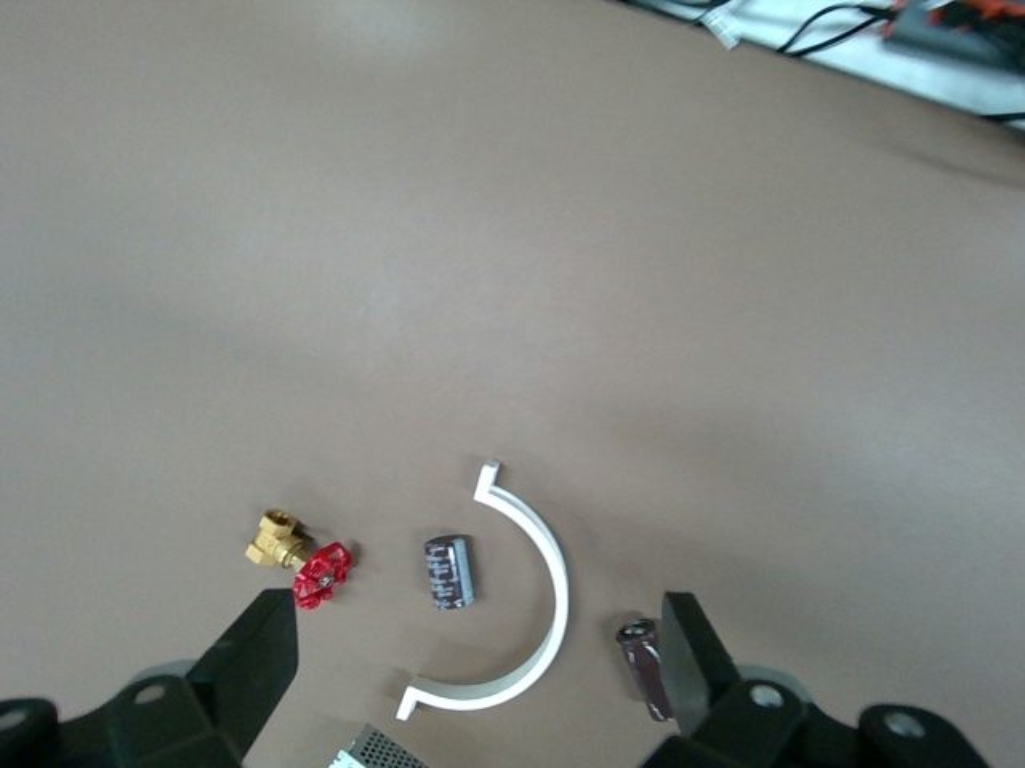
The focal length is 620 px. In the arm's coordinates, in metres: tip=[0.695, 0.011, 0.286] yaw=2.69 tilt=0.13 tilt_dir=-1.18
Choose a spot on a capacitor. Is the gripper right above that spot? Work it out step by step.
Capacitor: at (446, 552)
Where the gripper would land: (542, 473)
Offset right in the image ≈ -0.067 m
Offset up in the image ≈ -0.052 m
Image right, in the arm's axes = (cos(yaw), sin(yaw)) = (cos(2.69), sin(2.69)) = (-0.900, 0.436)
Image up, in the arm's axes = (-sin(yaw), cos(yaw)) = (-0.436, -0.900)
Move = offset right * image right + offset up * image up = -0.067 * (-0.900, 0.436) + (-0.052) * (-0.436, -0.900) = (0.083, 0.018) m
Target = tip + move = (0.695, 0.011) + (0.083, 0.018) = (0.778, 0.029) m
Distance to move = sqrt(0.083^2 + 0.018^2) = 0.085 m
Lined up (within 0.02 m)? 0.085 >= 0.02, so no
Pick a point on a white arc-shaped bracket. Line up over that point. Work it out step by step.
White arc-shaped bracket: at (425, 692)
Where the gripper would land: (542, 473)
Offset right in the image ≈ -0.088 m
Offset up in the image ≈ -0.156 m
Image right, in the arm's axes = (cos(yaw), sin(yaw)) = (cos(2.69), sin(2.69)) = (-0.900, 0.436)
Image up, in the arm's axes = (-sin(yaw), cos(yaw)) = (-0.436, -0.900)
Move = offset right * image right + offset up * image up = -0.088 * (-0.900, 0.436) + (-0.156) * (-0.436, -0.900) = (0.147, 0.102) m
Target = tip + move = (0.695, 0.011) + (0.147, 0.102) = (0.842, 0.113) m
Distance to move = sqrt(0.147^2 + 0.102^2) = 0.179 m
Lined up already (within 0.02 m)? 0.179 >= 0.02, so no
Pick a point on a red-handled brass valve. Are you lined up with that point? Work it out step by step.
Red-handled brass valve: at (322, 568)
Where the gripper would land: (542, 473)
Offset right in the image ≈ -0.153 m
Offset up in the image ≈ -0.061 m
Image right, in the arm's axes = (cos(yaw), sin(yaw)) = (cos(2.69), sin(2.69)) = (-0.900, 0.436)
Image up, in the arm's axes = (-sin(yaw), cos(yaw)) = (-0.436, -0.900)
Move = offset right * image right + offset up * image up = -0.153 * (-0.900, 0.436) + (-0.061) * (-0.436, -0.900) = (0.164, -0.012) m
Target = tip + move = (0.695, 0.011) + (0.164, -0.012) = (0.859, -0.001) m
Distance to move = sqrt(0.164^2 + (-0.012)^2) = 0.164 m
Lined up (within 0.02 m)? 0.164 >= 0.02, so no
